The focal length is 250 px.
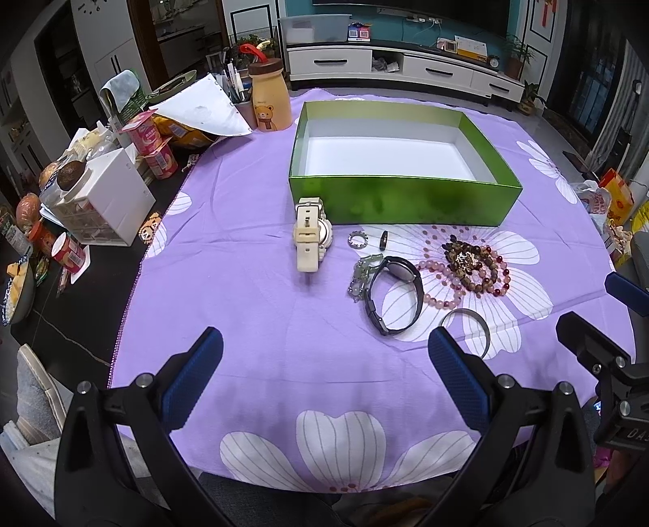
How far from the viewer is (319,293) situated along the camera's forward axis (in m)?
0.25

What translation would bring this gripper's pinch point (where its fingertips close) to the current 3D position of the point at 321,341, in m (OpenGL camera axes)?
(-0.002, -0.043, -0.089)

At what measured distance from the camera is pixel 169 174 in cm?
37.6

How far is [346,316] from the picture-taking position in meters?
0.23

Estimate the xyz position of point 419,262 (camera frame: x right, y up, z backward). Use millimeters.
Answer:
(102, -5, -255)

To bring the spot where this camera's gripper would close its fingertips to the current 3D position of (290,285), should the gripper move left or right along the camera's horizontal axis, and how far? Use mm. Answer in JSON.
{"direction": "left", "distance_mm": 34}

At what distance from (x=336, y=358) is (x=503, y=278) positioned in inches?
8.55

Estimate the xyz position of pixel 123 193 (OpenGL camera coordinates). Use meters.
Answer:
(-0.293, 0.092, -0.266)

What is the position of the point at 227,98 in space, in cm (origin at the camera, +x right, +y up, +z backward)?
(-18.7, 30.5, -38.4)

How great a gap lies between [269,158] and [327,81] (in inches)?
65.40

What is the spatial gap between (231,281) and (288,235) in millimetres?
83

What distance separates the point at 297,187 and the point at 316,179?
0.073 feet

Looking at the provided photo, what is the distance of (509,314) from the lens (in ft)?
0.71

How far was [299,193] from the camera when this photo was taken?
0.25 m

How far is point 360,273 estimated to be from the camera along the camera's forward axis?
0.24 metres

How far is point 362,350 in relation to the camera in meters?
0.21

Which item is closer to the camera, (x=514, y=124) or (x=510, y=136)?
(x=510, y=136)

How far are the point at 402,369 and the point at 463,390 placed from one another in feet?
0.47

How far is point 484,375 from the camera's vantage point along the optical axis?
67mm

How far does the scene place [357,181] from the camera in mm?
233

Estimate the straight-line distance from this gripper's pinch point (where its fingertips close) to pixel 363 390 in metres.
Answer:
0.11

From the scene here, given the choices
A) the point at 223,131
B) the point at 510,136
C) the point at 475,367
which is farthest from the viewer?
the point at 510,136

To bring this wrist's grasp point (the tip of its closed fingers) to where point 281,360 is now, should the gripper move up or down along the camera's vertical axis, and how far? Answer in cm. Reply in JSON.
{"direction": "down", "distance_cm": 5.9}

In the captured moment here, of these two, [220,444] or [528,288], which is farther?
[528,288]

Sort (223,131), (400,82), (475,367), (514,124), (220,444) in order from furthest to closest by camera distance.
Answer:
(400,82) > (514,124) > (223,131) > (220,444) > (475,367)

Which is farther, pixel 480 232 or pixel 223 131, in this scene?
pixel 223 131

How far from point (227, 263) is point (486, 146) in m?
0.39
